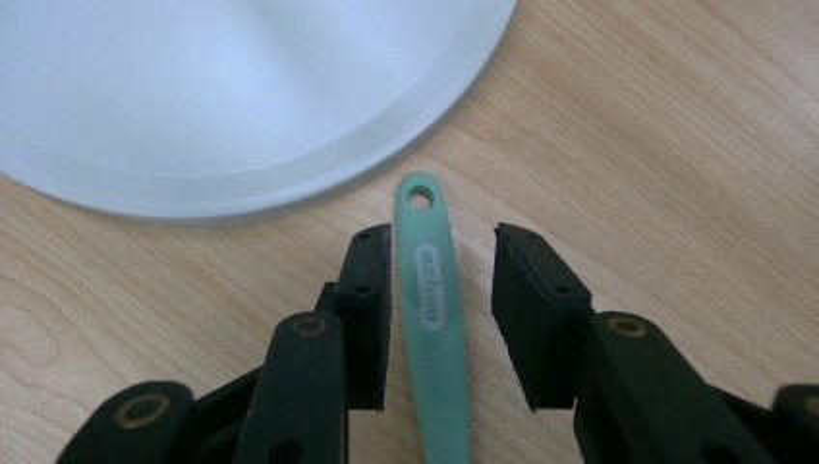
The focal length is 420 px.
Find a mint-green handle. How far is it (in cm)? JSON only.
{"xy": [427, 271], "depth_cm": 12.7}
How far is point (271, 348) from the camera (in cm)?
6.3
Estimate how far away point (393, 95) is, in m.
0.126
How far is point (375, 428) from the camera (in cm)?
12.4
